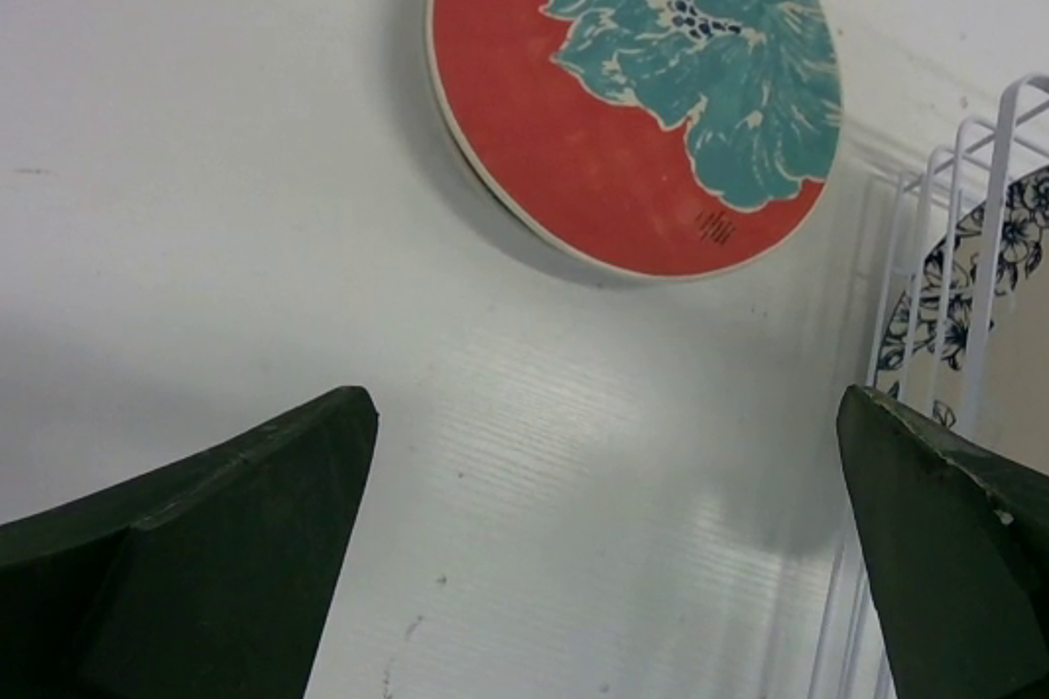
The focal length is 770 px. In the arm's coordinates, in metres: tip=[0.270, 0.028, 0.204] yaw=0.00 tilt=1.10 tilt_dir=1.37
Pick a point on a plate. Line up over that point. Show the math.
Plate: pixel (632, 52)
Where the gripper would land: (444, 435)
Gap right in the picture ≈ 0.078 m
Gap up in the picture ≈ 0.183 m
Picture right, in the arm's axes = (cos(yaw), sin(yaw)) = (cos(0.00), sin(0.00)) = (1.000, 0.000)
Picture up, in the arm's axes = (-sin(yaw), cos(yaw)) = (0.000, 1.000)
Move = gap right × picture right + gap up × picture up = 0.078 × (1.000, 0.000) + 0.183 × (0.000, 1.000) = (0.078, 0.183) m
Goal = tip + move = (0.270, 0.028) + (0.078, 0.183) = (0.348, 0.211) m
Distance to move = √(0.078² + 0.183²) = 0.199 m
Lined up to begin with (within 0.02 m)? 0.199 ≥ 0.02, so no
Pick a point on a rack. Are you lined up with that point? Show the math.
Rack: pixel (1004, 146)
Where the gripper would land: (444, 435)
Gap right in the picture ≈ 0.219 m
Gap up in the picture ≈ 0.123 m
Picture right, in the arm's axes = (cos(yaw), sin(yaw)) = (cos(0.00), sin(0.00)) = (1.000, 0.000)
Picture up, in the arm's axes = (-sin(yaw), cos(yaw)) = (0.000, 1.000)
Move = gap right × picture right + gap up × picture up = 0.219 × (1.000, 0.000) + 0.123 × (0.000, 1.000) = (0.219, 0.123) m
Goal = tip + move = (0.270, 0.028) + (0.219, 0.123) = (0.489, 0.151) m
Distance to move = √(0.219² + 0.123²) = 0.251 m
Lined up (within 0.02 m)? 0.251 ≥ 0.02, so no
